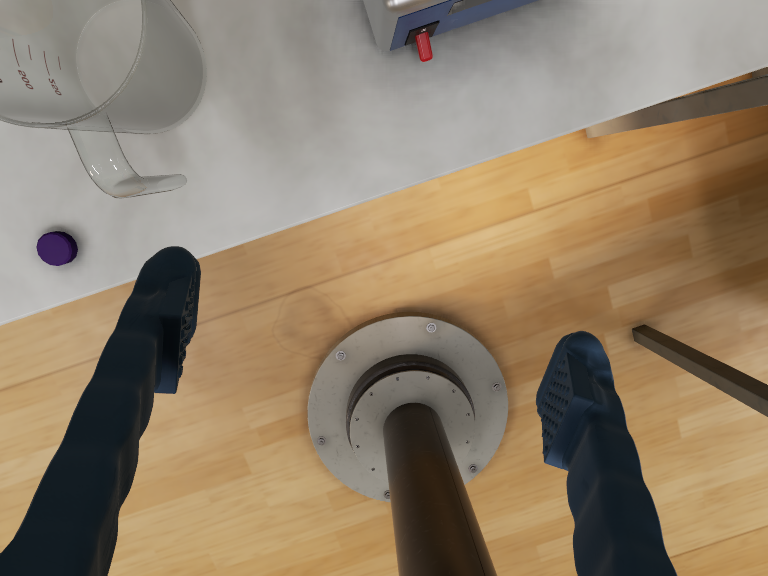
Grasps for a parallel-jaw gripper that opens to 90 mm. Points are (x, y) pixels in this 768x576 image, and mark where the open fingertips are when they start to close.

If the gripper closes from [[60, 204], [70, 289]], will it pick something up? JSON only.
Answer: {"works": true}

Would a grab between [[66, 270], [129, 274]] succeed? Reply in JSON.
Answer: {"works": false, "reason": "finger_hits_object"}

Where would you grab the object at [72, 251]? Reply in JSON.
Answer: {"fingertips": [[50, 218], [71, 276]]}

